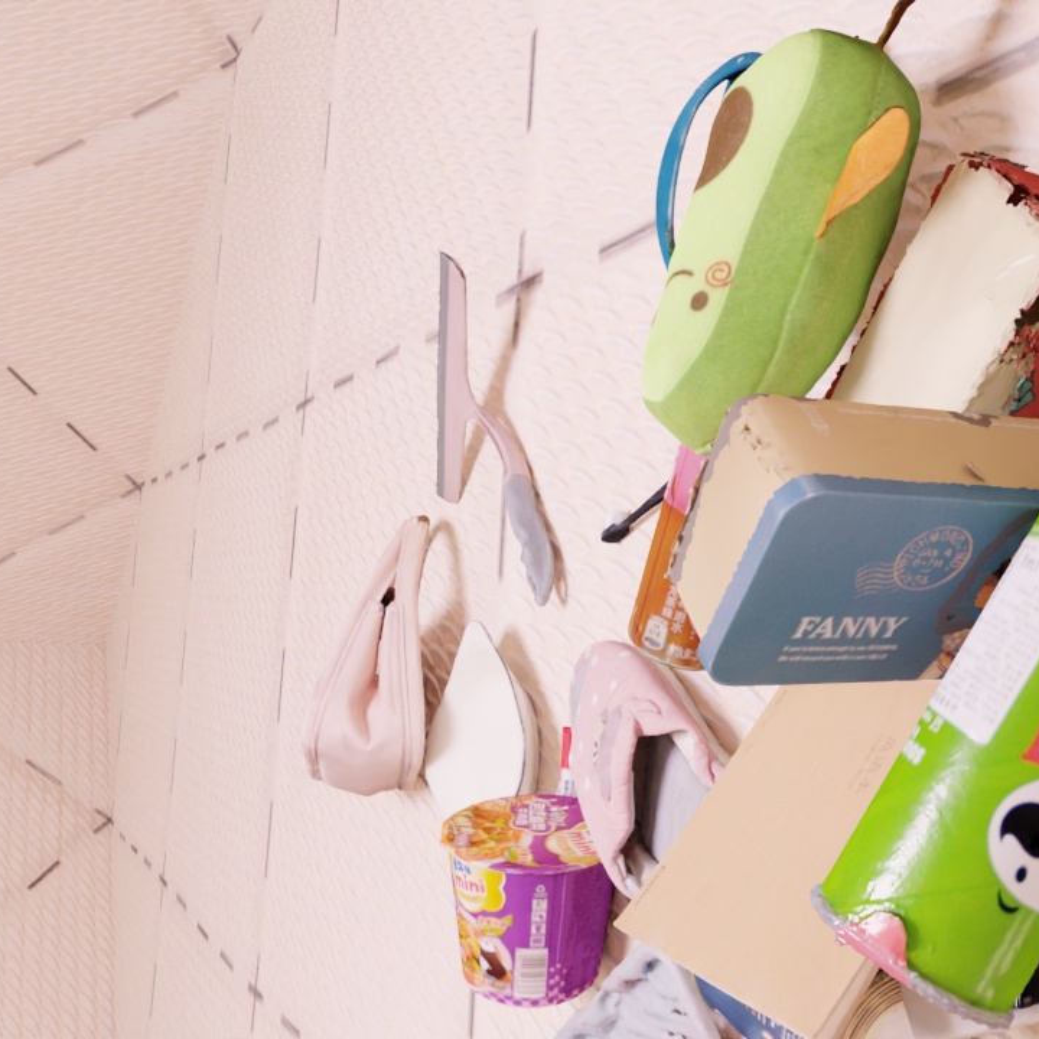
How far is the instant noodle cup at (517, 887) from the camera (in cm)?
80.7
